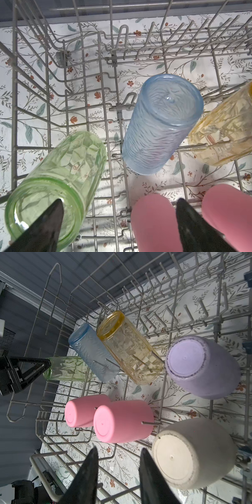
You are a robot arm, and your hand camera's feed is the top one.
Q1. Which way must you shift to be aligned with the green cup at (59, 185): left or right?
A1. left

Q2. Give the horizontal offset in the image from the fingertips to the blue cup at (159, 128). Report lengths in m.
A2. 0.040 meters to the right

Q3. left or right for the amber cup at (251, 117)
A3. right

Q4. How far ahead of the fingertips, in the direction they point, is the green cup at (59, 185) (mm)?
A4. 19 millimeters

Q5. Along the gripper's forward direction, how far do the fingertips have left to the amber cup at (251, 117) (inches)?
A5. 3.2 inches

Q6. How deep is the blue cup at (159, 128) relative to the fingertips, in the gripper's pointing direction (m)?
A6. 0.060 meters

